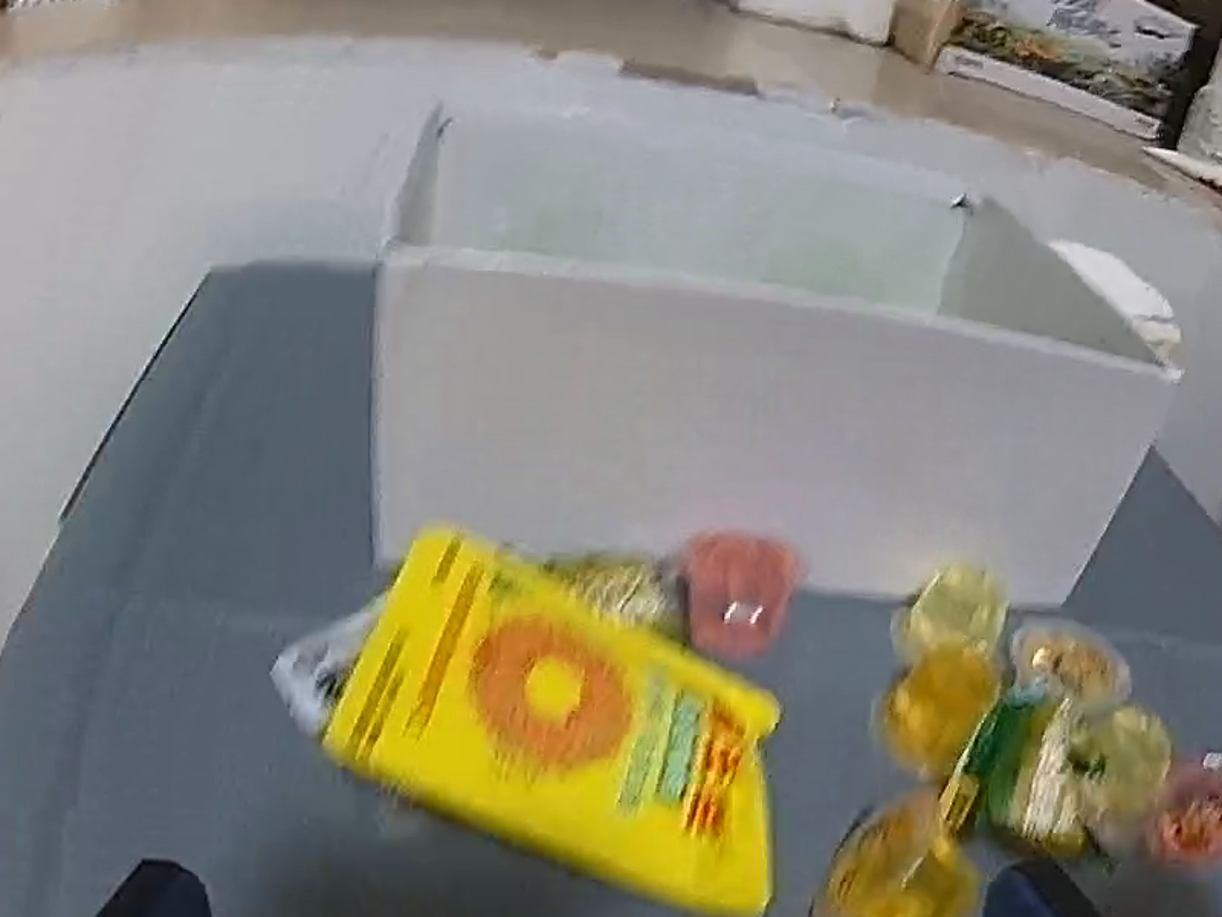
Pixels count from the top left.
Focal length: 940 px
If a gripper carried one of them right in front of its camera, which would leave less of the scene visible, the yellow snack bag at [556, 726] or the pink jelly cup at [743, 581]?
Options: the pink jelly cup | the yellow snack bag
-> the yellow snack bag
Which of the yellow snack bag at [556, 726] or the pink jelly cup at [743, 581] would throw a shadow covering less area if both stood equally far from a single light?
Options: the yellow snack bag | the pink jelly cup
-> the pink jelly cup
